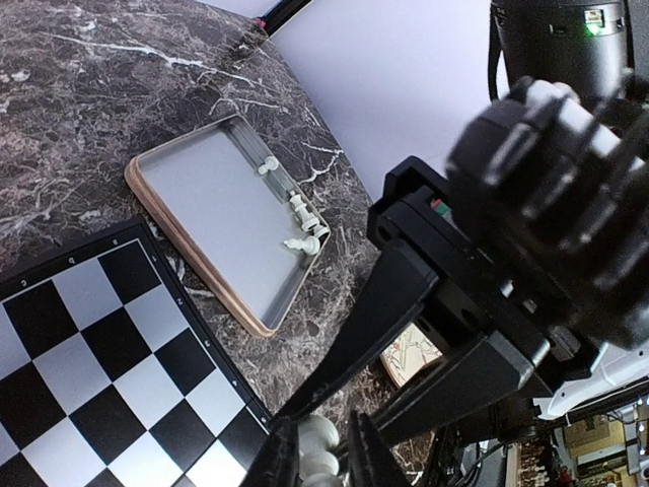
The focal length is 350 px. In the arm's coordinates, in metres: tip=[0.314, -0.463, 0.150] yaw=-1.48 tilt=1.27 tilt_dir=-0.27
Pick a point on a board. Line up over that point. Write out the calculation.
Board: pixel (123, 393)
Where the gripper would land: (157, 440)
Offset right in the picture ≈ -0.024 m
Offset up in the picture ≈ 0.020 m
Picture right, in the arm's axes = (cos(yaw), sin(yaw)) = (cos(-1.48), sin(-1.48)) = (0.091, -0.996)
Picture up, in the arm's axes = (-sin(yaw), cos(yaw)) = (0.996, 0.091)
Move = offset right × picture right + offset up × picture up = -0.024 × (0.091, -0.996) + 0.020 × (0.996, 0.091) = (0.018, 0.026) m
New position = tip + move = (0.314, -0.463) + (0.018, 0.026) = (0.332, -0.437) m
Length of the move = √(0.018² + 0.026²) = 0.032 m
Already lined up (within 0.02 m)? 0.032 ≥ 0.02, so no
